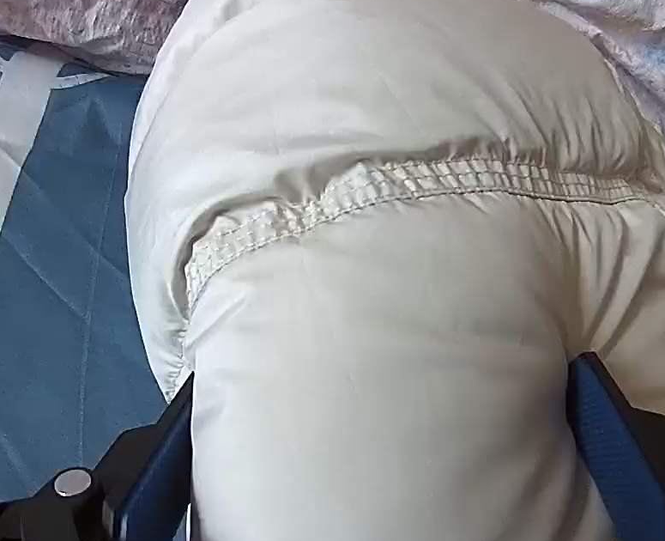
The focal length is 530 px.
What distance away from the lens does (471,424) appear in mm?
93

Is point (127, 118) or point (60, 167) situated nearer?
point (60, 167)

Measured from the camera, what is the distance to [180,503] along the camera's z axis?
9.5 cm

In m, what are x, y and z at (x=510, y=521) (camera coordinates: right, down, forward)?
(0.032, 0.048, 0.088)

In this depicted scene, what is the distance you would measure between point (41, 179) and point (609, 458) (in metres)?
0.22

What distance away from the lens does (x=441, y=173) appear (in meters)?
0.11

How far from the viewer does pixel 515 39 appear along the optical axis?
5.53 inches

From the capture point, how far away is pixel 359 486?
88mm

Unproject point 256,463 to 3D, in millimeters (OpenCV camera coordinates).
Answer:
(-15, 36, 95)

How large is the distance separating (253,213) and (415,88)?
0.05m

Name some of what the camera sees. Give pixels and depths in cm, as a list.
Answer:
- puffy off-white padded jacket (399, 205): 10.8 cm

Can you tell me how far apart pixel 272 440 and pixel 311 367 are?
16 mm

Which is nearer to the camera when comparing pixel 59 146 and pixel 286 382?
pixel 286 382

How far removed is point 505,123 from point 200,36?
0.286 feet

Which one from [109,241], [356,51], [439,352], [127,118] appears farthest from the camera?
[127,118]

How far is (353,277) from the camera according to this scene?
10.2cm

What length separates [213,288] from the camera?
11.2cm

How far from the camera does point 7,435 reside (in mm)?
139
